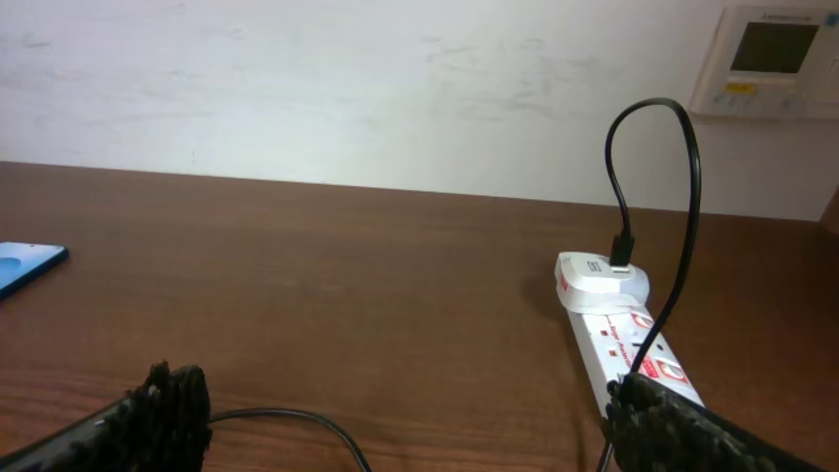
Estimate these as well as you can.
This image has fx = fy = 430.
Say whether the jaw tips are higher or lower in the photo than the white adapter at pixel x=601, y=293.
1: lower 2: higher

1

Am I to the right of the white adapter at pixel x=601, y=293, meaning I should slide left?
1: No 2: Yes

1

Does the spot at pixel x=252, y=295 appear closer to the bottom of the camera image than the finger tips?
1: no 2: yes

1

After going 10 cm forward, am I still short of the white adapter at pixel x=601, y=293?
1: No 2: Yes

2

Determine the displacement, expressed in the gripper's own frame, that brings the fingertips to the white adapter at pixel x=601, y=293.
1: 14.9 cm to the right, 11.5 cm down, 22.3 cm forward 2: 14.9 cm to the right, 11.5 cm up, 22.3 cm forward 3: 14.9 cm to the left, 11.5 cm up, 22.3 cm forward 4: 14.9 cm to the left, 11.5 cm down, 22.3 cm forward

1

